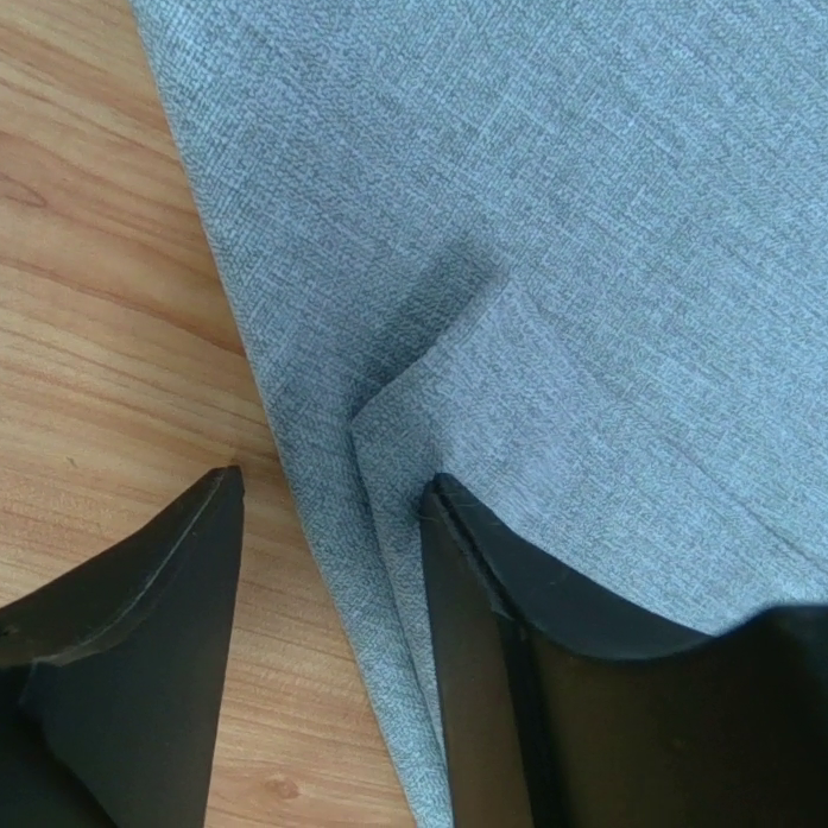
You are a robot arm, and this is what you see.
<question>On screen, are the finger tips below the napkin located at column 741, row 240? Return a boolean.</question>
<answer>True</answer>
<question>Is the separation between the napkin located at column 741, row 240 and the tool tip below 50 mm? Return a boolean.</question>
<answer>False</answer>
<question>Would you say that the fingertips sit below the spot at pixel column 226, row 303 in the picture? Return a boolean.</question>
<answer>True</answer>
